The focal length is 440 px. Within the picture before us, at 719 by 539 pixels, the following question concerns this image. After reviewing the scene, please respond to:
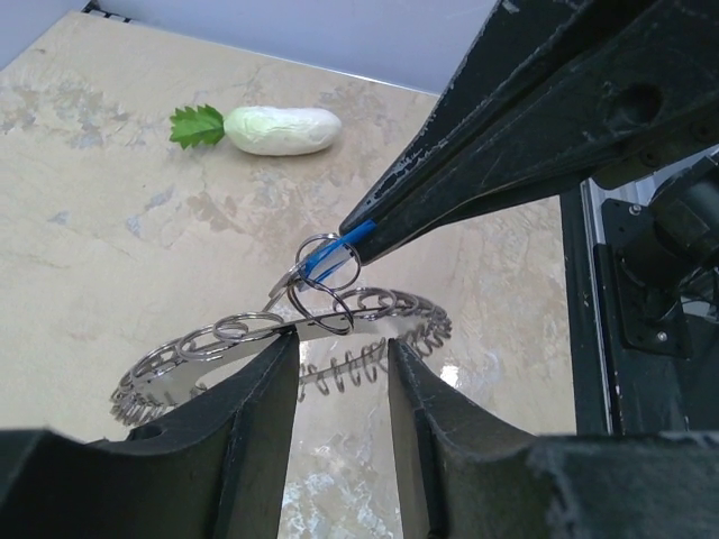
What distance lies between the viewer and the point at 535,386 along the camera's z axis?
401 millimetres

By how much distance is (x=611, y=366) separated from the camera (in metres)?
0.42

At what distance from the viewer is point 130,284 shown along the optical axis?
402mm

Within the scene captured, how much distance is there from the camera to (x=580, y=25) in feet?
0.27

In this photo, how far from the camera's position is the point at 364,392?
1.237 feet

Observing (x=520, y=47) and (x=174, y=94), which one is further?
(x=174, y=94)

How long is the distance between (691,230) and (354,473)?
13.97 inches

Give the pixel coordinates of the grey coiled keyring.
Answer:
(214, 343)

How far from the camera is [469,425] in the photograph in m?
0.08

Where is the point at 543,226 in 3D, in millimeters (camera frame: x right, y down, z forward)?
(207, -55, 511)

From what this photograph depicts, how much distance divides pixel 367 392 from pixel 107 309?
0.795 ft

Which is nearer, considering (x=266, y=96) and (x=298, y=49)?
(x=266, y=96)

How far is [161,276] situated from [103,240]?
7.2 cm

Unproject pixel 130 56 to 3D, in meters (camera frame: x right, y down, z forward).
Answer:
(-0.313, -0.287, 0.574)

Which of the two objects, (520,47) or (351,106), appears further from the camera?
(351,106)

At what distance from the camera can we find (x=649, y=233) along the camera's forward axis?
440 millimetres

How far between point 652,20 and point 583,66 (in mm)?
12

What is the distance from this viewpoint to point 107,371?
35.8cm
